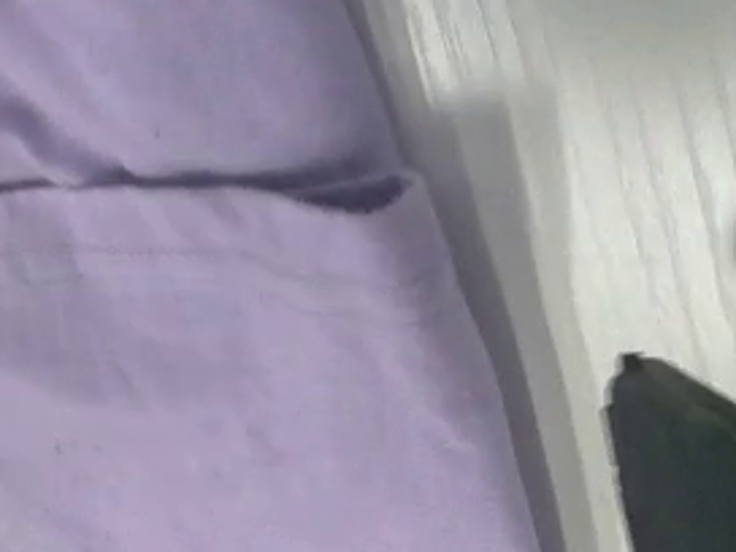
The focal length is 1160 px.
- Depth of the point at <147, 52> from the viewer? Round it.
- 20 cm
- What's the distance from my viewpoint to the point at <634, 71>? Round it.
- 16 cm
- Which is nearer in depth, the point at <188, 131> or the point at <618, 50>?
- the point at <618, 50>
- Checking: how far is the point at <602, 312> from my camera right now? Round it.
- 18 cm
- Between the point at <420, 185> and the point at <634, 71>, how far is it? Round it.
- 4 cm
